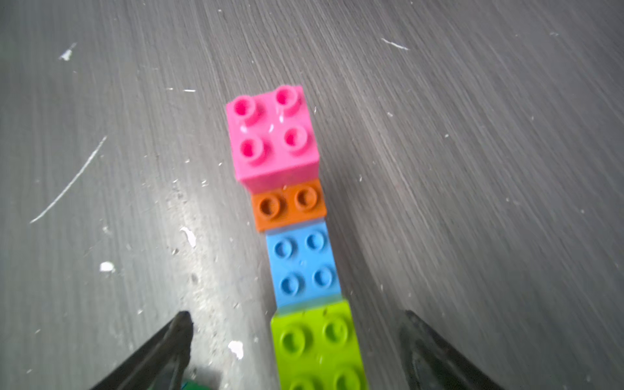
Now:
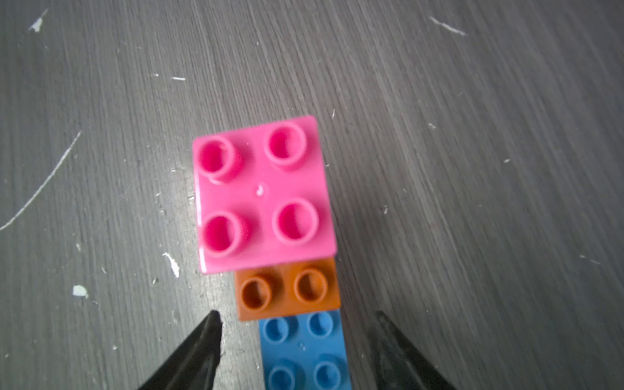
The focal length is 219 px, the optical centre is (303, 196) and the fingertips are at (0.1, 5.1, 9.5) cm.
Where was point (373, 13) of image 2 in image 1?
[340, 37]
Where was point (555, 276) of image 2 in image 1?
[490, 215]
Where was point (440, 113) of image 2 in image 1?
[395, 105]
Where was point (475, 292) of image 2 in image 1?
[433, 232]
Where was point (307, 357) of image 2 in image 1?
[306, 269]
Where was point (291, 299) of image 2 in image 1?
[293, 210]
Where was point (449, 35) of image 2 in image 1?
[397, 50]
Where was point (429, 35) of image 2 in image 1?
[382, 51]
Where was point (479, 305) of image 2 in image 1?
[438, 243]
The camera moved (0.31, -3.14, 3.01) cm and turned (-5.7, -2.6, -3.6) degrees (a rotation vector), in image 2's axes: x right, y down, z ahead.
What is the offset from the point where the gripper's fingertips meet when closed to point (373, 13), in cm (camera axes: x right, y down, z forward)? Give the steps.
Same point in image 1: (340, 37)
Lens distortion: small, but non-square pixels can throw off triangulation
Estimated depth ≈ 13.8 cm
Right of the camera ≈ 4.5 cm
Down from the camera ≈ -10.8 cm
From the fingertips = (right, down, depth) - fingertips = (4.5, -10.8, 13.8) - (0.1, 5.1, 9.5) = (4.4, -15.9, 4.3) cm
Between the fingers? no
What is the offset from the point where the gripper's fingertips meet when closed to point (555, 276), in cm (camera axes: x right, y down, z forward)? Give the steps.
Same point in image 1: (490, 215)
Lens distortion: small
Corrected for the turn = (490, 215) rotated by (5.7, 2.6, 3.6) degrees = (506, 206)
Disparity in y = 206 - 276 = -70 px
Pixels from centre = 206 - 196 = 10 px
Depth = (focal length * move down - pixels from centre * move ahead) / disparity = (219 * (-3.14) - 10 * 3.01) / (-70) = (-687.66 - 30.1) / (-70) = -717.76 / (-70) = 10.3 cm
Right of the camera ≈ 12.0 cm
Down from the camera ≈ 3.5 cm
From the fingertips = (right, down, depth) - fingertips = (12.0, 3.5, 10.3) - (0.1, 5.1, 9.5) = (11.9, -1.6, 0.8) cm
Between the fingers? no
